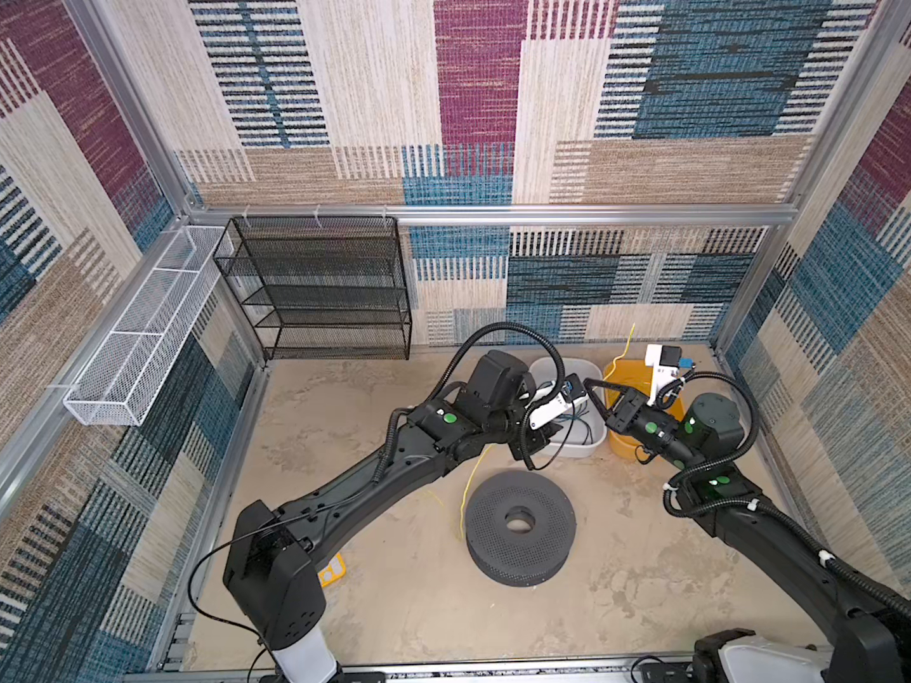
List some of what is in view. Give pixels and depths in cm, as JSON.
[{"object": "dark grey foam spool", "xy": [502, 555], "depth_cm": 82.4}, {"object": "black wire shelf rack", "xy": [309, 288], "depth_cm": 112.3}, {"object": "white wire mesh basket", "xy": [118, 387], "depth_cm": 70.9}]
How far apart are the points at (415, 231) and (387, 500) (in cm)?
68.8
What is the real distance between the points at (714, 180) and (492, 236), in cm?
45.4
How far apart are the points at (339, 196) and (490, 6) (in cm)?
41.6
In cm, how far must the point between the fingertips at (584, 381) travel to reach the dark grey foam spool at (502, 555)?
32.9
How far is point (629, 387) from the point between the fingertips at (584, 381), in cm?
7.7
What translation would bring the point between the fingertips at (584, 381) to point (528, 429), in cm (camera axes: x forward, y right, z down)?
-7.4, -9.7, 7.1
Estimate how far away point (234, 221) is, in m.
0.945
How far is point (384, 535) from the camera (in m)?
0.922
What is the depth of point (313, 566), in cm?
43.6
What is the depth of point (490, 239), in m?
1.049
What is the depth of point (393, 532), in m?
0.930
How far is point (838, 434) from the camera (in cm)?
89.0
